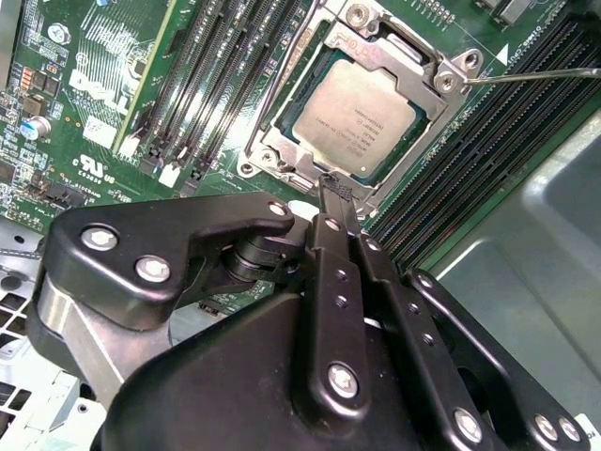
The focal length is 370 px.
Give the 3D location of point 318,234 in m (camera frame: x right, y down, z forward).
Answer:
(0.006, 0.004, 0.118)

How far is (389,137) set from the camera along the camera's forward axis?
164mm

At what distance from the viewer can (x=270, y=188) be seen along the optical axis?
18.7 cm

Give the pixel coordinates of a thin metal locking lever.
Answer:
[537,75]

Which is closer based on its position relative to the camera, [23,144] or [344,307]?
[344,307]

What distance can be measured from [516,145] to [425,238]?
62 mm

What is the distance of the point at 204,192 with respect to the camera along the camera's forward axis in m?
0.19

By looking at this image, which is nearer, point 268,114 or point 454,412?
point 454,412

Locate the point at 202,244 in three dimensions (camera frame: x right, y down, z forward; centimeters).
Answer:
(-2.4, 0.5, 9.2)

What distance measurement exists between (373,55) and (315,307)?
11.0 centimetres

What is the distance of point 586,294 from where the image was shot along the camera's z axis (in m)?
0.14

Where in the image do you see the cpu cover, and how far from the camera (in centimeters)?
(402,64), 14.8 centimeters

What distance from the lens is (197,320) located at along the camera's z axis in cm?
25.0

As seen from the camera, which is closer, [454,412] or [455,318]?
[454,412]

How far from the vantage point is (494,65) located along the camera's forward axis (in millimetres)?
156

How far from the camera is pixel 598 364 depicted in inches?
4.80

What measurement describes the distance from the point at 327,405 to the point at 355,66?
13.1 cm

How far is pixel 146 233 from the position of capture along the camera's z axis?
0.259ft
